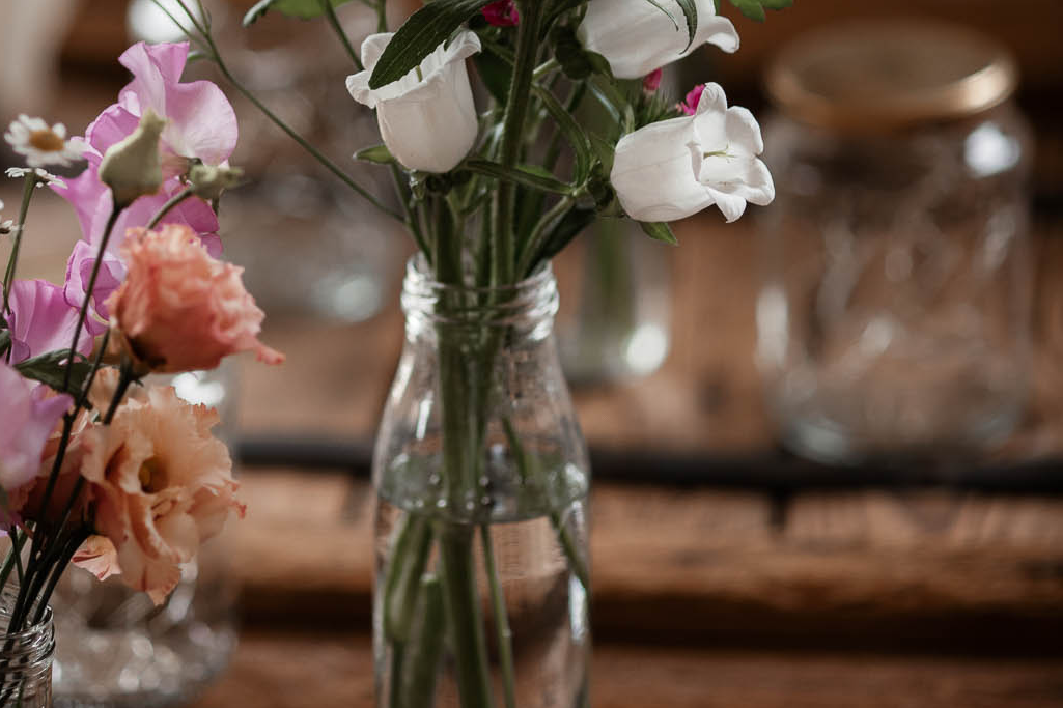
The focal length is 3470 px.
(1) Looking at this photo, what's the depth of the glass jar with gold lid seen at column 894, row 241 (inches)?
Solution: 59 in
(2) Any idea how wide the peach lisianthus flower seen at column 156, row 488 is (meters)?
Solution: 0.05 m
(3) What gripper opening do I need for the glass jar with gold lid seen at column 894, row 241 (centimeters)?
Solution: 11 cm
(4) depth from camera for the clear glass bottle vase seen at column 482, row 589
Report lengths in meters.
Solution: 1.00 m
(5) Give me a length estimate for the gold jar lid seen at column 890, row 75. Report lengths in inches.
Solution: 4 in
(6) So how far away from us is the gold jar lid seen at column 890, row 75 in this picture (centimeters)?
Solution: 147 cm
